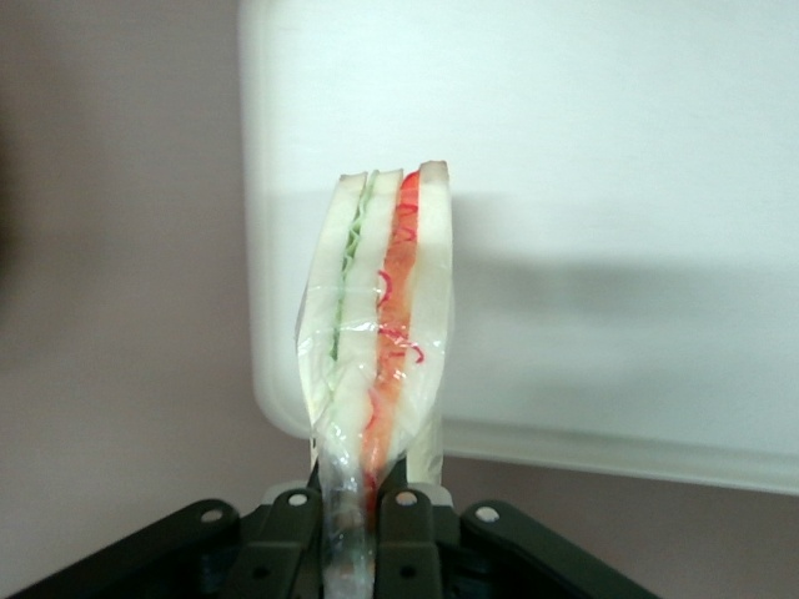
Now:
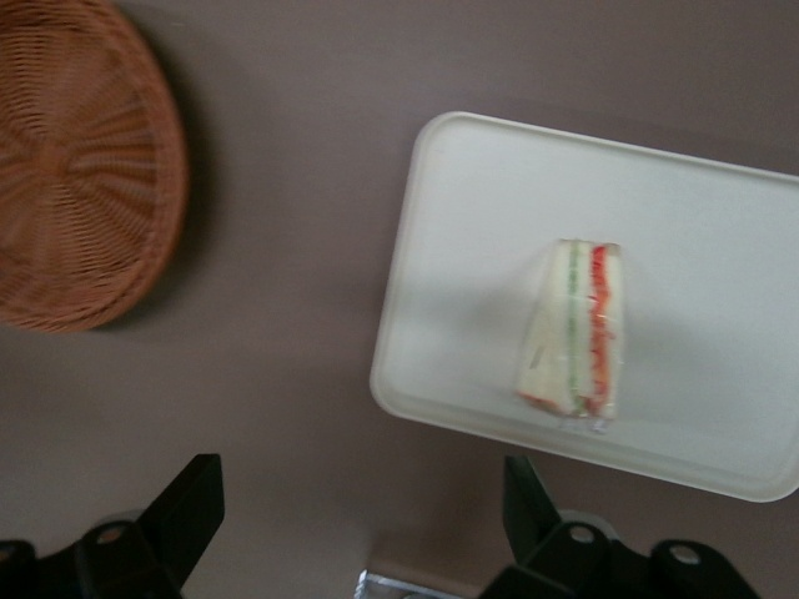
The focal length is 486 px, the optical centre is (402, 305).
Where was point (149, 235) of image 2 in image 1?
out of view
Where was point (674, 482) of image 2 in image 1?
[723, 485]
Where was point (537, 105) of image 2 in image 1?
out of view
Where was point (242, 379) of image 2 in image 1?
[92, 417]
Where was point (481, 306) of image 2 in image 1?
hidden
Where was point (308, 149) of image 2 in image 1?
[89, 66]
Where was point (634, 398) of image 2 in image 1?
[642, 368]
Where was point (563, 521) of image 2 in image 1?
on the gripper
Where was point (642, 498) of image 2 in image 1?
[676, 514]
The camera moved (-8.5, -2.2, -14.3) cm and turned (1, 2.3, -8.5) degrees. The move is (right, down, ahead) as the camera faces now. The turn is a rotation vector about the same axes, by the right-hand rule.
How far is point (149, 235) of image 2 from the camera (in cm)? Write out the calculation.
Same point in image 1: out of view, so can't triangulate
Depth by eye: about 42.7 cm
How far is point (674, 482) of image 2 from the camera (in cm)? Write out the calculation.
Same point in image 1: (723, 485)
Lens distortion: small
With the camera's turn undone = (723, 485) rotated by (-1, -2.3, 8.5) degrees = (668, 534)
Shift in y = 534 - 482 = 52 px
Pixels from centre = 534 - 305 = 229 px
Depth = (focal length * move down - pixels from centre * move ahead) / shift = (486 * (-2.2) - 229 * (-14.3)) / 52 = (-1069.2 - (-3274.7)) / 52 = 2205.5 / 52 = 42.4 cm
